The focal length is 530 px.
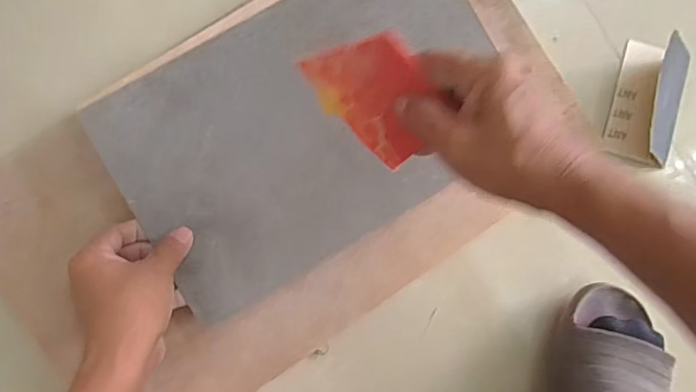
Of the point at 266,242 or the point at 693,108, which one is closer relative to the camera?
the point at 266,242

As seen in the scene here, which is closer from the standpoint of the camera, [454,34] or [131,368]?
[131,368]

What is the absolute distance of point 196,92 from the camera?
1.447 ft

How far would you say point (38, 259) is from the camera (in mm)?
431

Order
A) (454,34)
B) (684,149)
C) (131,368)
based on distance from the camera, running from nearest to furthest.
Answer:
(131,368) → (454,34) → (684,149)

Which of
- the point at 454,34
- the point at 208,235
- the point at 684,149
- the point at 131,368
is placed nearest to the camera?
the point at 131,368

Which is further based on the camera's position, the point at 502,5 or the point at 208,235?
the point at 502,5

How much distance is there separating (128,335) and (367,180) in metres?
0.23

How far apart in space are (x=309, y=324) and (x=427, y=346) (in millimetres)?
118

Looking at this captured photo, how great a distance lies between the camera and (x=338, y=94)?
0.39 metres

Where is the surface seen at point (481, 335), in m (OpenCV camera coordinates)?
(0.125, 0.133, 0.511)

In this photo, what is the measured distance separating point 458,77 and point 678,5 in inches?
14.08

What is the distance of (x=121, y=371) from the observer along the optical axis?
315 millimetres

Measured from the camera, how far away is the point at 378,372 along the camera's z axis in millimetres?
496

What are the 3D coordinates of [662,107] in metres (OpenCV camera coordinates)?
(0.286, -0.080, 0.519)

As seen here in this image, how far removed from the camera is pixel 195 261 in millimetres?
425

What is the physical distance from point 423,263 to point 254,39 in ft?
0.82

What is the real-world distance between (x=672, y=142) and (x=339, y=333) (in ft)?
1.23

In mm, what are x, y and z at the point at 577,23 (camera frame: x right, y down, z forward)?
(222, -169, 549)

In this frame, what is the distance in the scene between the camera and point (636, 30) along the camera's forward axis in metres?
0.55

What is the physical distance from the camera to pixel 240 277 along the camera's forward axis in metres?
0.44

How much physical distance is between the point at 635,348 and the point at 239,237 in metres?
0.36

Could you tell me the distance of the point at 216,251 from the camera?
0.43 m
